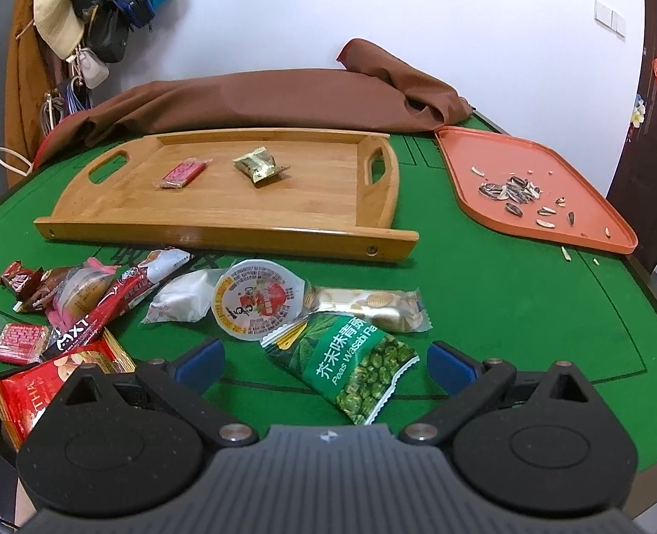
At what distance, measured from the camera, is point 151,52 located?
852 millimetres

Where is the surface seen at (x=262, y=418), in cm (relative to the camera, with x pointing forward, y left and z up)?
(14.2, 3.2, -7.4)

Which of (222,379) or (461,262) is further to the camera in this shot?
(461,262)

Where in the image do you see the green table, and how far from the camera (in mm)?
(482, 291), 216 mm

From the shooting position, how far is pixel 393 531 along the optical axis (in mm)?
33

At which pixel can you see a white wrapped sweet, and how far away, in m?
[184, 301], 0.169 m

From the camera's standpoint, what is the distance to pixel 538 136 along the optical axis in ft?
3.02

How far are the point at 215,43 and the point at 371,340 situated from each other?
113.5 centimetres

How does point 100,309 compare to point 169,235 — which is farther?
point 169,235

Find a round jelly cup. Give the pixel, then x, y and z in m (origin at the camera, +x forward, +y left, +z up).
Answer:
(259, 300), at (0.171, 0.038, -0.018)

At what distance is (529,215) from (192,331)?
34.1cm

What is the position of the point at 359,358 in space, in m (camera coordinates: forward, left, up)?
(0.146, -0.014, -0.043)

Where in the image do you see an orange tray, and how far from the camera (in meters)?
(597, 235), 0.271 meters

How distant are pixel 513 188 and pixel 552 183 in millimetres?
115

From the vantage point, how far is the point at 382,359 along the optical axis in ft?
0.49

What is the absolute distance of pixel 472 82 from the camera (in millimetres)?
855

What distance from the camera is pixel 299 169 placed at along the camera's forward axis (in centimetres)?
34.1

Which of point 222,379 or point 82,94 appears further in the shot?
point 82,94

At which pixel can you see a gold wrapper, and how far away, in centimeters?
[259,166], 31.7 centimeters

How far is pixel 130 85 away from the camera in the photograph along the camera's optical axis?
93.3 centimetres

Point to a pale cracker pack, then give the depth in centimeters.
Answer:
[376, 306], 18.2 centimeters

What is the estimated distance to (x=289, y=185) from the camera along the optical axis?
309 millimetres

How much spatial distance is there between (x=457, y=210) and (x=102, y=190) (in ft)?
1.34
